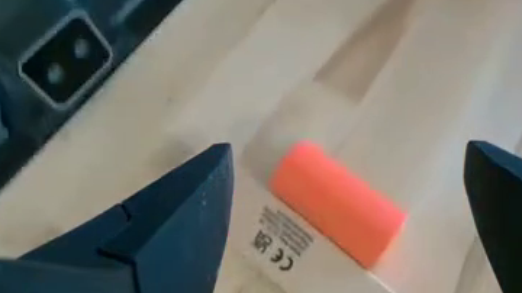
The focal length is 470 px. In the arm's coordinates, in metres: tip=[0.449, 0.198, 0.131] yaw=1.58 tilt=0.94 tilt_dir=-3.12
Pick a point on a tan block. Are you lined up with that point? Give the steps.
Tan block: at (297, 253)
Spot straight below the gripper: (339, 268)
Gap right in the image ≈ -0.019 m
Gap up in the image ≈ 0.006 m
Image right, in the arm's axes = (cos(yaw), sin(yaw)) = (cos(1.58), sin(1.58)) = (-0.009, 1.000)
Image up, in the arm's axes = (-sin(yaw), cos(yaw)) = (-1.000, -0.009)
Move = gap right × image right + gap up × image up = -0.019 × (-0.009, 1.000) + 0.006 × (-1.000, -0.009) = (-0.006, -0.019) m
Target = tip + move = (0.449, 0.198) + (-0.006, -0.019) = (0.443, 0.179) m
Distance to move = √((-0.006)² + (-0.019)²) = 0.01992 m
Lined up (within 0.02 m)? 0.01992 < 0.02, so yes
